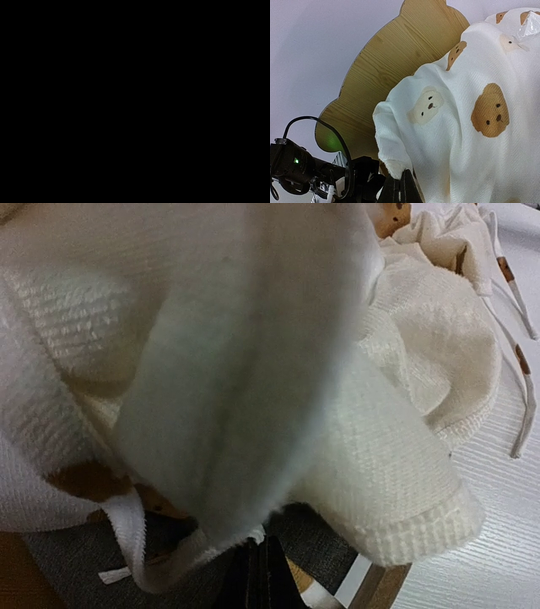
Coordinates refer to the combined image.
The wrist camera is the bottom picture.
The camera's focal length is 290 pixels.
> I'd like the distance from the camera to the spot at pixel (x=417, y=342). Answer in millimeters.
107 mm.
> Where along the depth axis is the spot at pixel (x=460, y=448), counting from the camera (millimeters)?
188 mm.
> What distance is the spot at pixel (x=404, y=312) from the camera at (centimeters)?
10.2 cm.
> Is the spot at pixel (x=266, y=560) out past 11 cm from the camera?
No.
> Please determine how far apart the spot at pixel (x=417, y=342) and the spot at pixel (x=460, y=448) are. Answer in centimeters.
13.8 cm.
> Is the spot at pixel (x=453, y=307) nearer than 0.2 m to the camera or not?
Yes.
